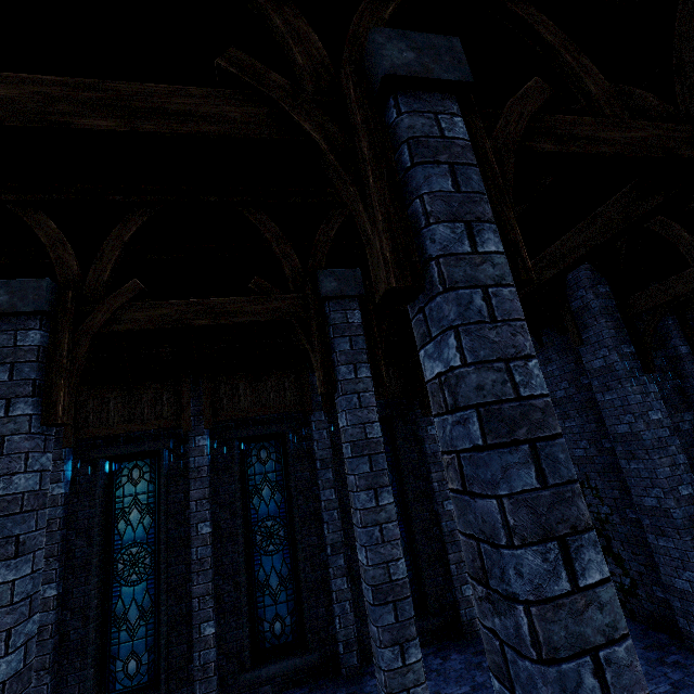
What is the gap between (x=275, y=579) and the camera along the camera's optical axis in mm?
8289

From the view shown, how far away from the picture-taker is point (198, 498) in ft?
26.5

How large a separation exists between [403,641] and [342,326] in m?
3.81

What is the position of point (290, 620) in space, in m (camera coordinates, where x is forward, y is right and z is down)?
(8.09, -1.33, 6.38)

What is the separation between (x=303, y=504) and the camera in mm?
8695

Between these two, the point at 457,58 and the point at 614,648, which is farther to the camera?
the point at 457,58

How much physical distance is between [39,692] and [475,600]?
31.6 feet

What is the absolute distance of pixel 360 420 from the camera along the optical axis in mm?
4598

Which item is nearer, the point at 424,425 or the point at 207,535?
the point at 207,535

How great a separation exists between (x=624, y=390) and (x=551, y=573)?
26.0 ft

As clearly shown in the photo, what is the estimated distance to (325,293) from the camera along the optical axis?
4.98 metres

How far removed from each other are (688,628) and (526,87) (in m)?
9.90

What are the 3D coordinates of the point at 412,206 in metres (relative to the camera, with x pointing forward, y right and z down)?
(2.05, 0.39, -0.83)

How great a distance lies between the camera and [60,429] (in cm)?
796

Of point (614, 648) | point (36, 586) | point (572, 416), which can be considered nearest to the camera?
point (614, 648)

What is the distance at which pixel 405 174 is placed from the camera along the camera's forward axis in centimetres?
211

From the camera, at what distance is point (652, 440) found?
281 inches

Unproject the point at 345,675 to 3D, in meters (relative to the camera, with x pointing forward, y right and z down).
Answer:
(7.55, -0.04, 7.14)

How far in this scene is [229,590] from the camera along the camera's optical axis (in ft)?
25.8

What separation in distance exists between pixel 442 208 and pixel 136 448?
29.4 ft

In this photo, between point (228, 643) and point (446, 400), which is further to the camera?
point (228, 643)

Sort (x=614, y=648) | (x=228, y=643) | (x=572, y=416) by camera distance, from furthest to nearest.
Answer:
1. (x=572, y=416)
2. (x=228, y=643)
3. (x=614, y=648)

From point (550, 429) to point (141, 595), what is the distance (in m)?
9.68
